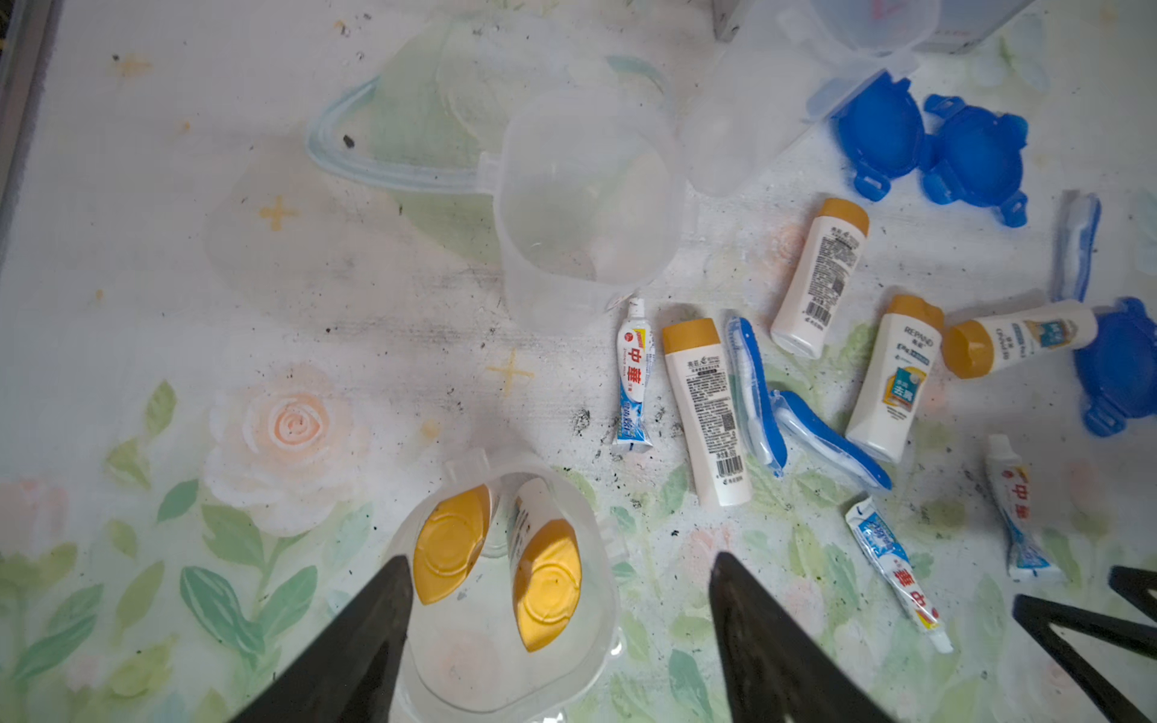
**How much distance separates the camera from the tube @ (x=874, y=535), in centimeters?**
29.4 centimeters.

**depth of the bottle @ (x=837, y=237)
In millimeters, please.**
305 millimeters.

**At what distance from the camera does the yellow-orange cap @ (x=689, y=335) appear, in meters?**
0.279 meters.

